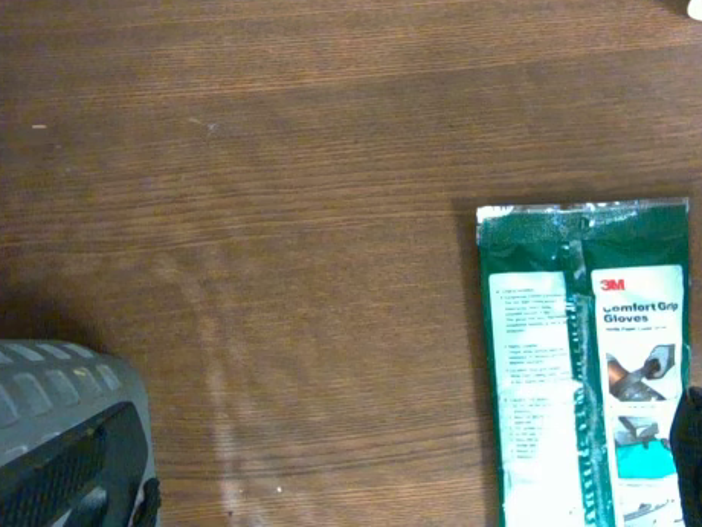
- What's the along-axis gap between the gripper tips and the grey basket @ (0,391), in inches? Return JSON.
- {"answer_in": 4.0}
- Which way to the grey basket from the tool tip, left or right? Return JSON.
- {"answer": "left"}
